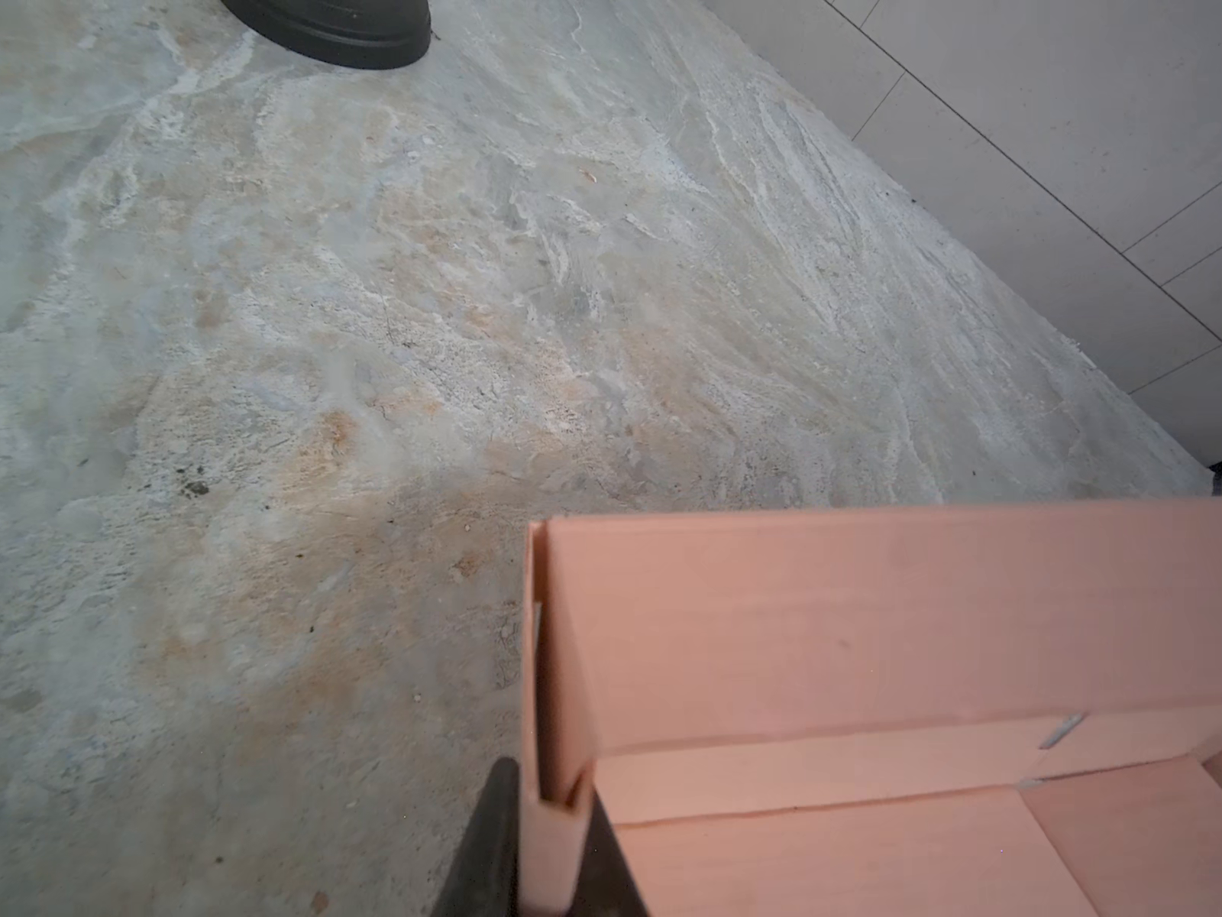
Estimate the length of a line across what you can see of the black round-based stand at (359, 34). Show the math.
Actual size ≈ 9.1 cm
Edge pixels: (261, 34), (430, 34)
Size in pixels = 430 − 261 = 169 px
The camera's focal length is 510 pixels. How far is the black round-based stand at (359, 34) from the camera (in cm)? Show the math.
Depth = focal length × actual size / size in pixels = 510 × 9.1 / 169 = 27.5 cm
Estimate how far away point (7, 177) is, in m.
0.181
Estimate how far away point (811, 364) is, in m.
0.289
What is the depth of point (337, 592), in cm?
15.3
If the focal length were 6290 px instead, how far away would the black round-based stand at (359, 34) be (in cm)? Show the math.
Depth = focal length × actual size / size in pixels = 6290 × 9.1 / 169 = 338.7 cm
